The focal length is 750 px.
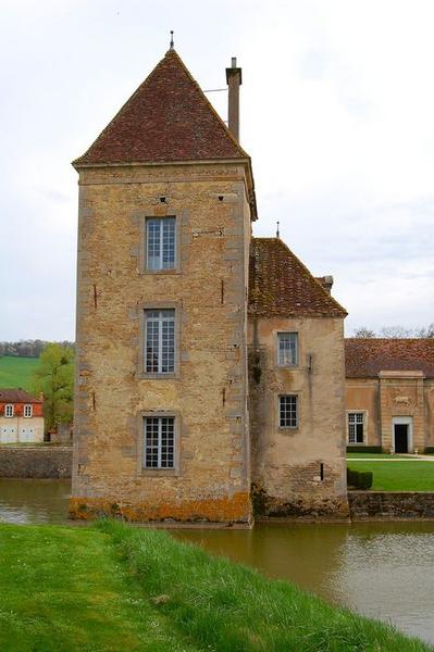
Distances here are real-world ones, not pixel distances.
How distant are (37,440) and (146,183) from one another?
38414mm

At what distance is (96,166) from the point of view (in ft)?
58.8

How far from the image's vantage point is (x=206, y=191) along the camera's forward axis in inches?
700

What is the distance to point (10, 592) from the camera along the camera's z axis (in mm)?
8055

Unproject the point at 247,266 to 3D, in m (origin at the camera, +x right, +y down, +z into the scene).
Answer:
(0.76, -1.48, 18.73)

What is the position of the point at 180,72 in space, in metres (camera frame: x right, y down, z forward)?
(-0.96, -6.59, 19.45)

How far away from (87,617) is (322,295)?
13.1m

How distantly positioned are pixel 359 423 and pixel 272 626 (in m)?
32.8

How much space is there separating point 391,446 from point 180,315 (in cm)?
2347

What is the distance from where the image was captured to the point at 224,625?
21.7 ft

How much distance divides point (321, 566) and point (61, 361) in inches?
1646

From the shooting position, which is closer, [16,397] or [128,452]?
[128,452]

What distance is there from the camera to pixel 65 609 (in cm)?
750

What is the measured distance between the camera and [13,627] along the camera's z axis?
6.70 m

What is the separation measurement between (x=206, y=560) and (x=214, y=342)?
7768 millimetres

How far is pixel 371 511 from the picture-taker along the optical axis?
18.0m

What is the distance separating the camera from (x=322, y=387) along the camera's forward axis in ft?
60.4

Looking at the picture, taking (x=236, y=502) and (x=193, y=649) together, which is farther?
(x=236, y=502)

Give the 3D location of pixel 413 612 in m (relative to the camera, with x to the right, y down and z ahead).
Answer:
(2.49, 3.63, 9.49)

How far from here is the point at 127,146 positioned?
59.6ft

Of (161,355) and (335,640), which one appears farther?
(161,355)

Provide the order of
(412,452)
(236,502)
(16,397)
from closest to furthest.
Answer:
(236,502), (412,452), (16,397)

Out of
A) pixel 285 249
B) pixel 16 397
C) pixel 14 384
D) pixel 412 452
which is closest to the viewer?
pixel 285 249
